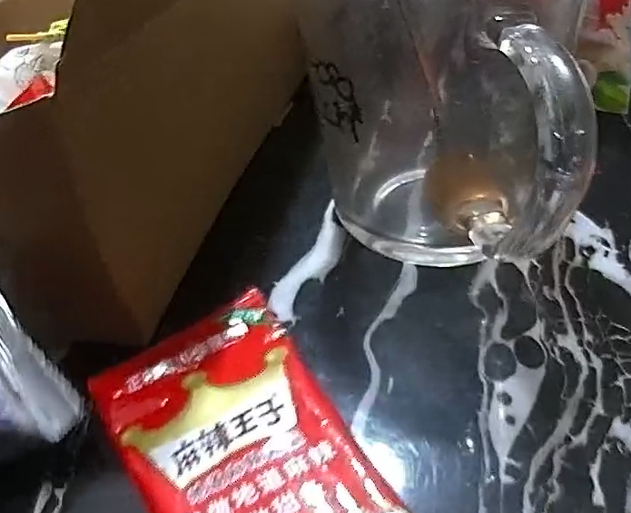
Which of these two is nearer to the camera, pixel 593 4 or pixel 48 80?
pixel 593 4

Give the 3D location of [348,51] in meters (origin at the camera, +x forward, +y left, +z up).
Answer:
(0.141, -0.008, 0.055)

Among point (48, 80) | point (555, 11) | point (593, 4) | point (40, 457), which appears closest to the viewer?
point (555, 11)

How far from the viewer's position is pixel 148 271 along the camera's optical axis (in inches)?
6.68

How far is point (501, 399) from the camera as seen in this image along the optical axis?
143 mm

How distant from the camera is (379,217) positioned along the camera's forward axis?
0.179m

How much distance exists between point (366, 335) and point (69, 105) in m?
0.105

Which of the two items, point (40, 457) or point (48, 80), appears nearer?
point (40, 457)

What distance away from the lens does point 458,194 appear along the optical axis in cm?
16.1

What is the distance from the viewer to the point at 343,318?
17.2 cm

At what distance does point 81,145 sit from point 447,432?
119 millimetres

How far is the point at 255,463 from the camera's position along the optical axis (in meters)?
0.125

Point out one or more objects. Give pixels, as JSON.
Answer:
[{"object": "glass mug", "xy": [443, 92]}]

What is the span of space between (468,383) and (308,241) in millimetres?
81

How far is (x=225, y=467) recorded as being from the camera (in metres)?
0.125

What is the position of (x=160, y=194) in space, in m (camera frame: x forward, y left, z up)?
(0.173, 0.049, 0.021)

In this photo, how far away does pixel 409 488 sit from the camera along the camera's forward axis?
0.414 ft

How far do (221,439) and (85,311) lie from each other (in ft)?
0.215
